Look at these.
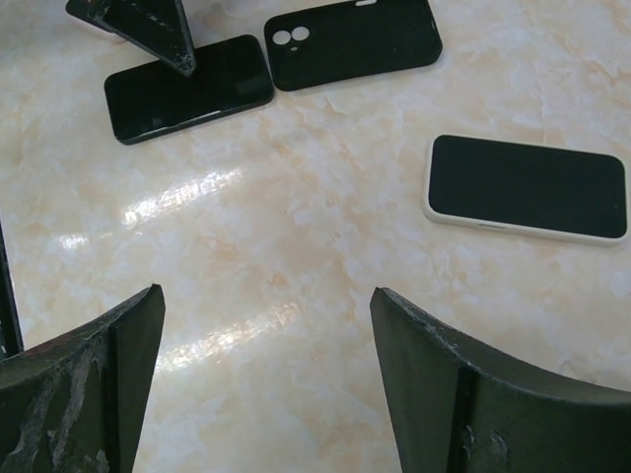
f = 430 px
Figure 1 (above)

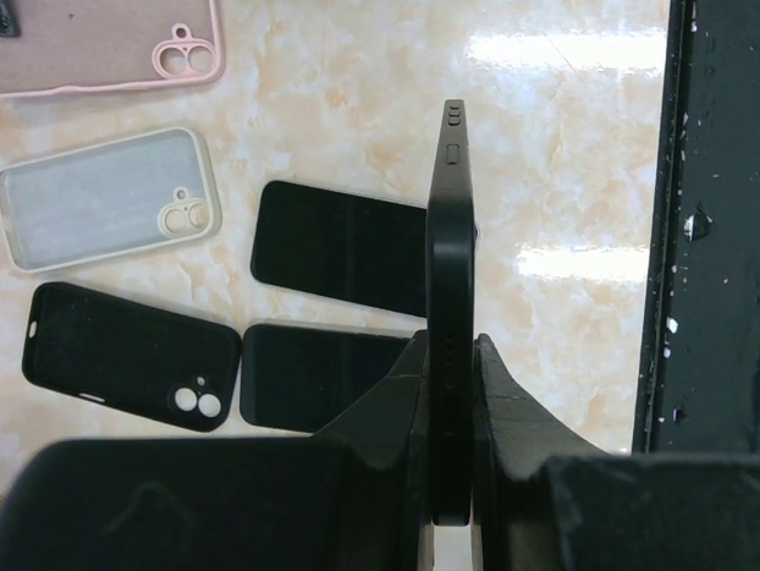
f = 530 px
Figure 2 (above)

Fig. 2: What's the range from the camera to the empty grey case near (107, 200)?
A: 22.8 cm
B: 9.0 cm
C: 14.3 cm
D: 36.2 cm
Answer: D: 36.2 cm
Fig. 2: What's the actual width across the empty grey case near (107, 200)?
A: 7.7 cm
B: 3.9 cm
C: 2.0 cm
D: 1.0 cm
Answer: A: 7.7 cm
